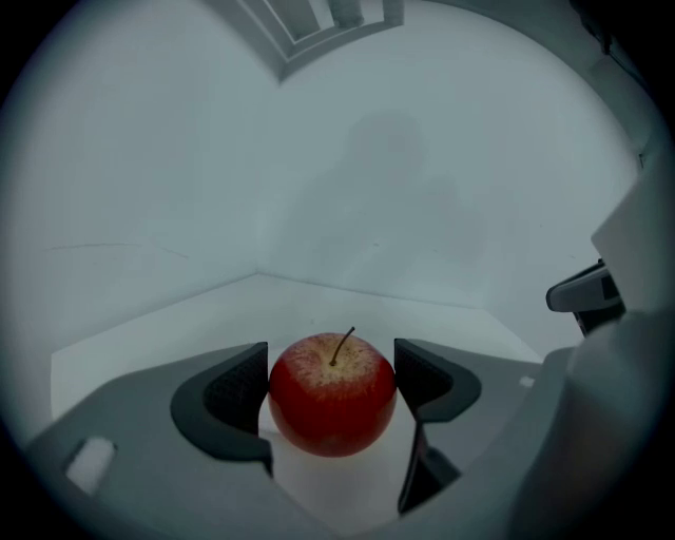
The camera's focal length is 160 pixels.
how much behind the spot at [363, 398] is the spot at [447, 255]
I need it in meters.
0.346 metres
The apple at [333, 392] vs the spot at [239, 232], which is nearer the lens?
the apple at [333, 392]
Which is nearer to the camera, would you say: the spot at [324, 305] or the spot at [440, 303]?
the spot at [324, 305]
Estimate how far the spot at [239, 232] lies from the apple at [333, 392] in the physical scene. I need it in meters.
0.531 metres
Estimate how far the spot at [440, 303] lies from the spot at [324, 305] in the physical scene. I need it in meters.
0.359 metres
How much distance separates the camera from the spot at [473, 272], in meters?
0.406 metres
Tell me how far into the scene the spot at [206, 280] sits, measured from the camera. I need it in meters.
0.361 metres
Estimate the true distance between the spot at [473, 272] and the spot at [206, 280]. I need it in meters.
0.778 metres
